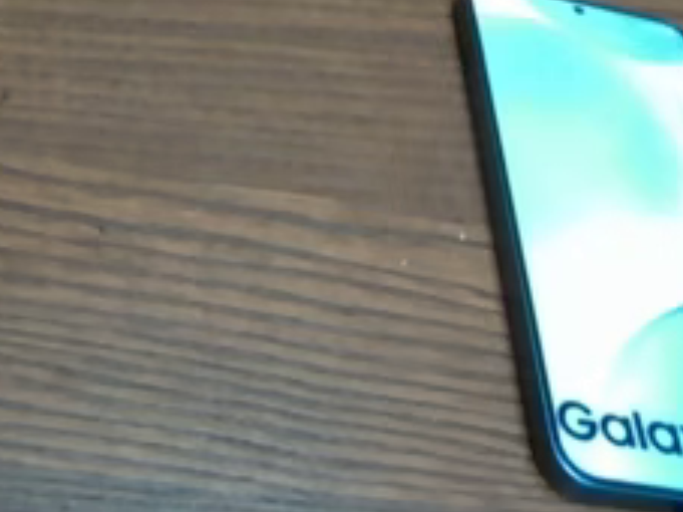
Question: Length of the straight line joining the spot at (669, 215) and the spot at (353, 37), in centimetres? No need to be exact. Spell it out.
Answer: nine centimetres

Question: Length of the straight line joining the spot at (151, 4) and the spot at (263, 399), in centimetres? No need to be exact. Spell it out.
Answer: twelve centimetres

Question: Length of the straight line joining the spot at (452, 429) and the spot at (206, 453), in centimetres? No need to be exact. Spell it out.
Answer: five centimetres

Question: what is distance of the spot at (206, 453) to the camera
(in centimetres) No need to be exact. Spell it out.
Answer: nineteen centimetres

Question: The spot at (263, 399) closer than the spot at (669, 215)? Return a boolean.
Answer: true

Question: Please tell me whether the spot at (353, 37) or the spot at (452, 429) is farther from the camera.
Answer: the spot at (353, 37)

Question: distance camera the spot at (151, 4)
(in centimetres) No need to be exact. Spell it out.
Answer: twenty-five centimetres

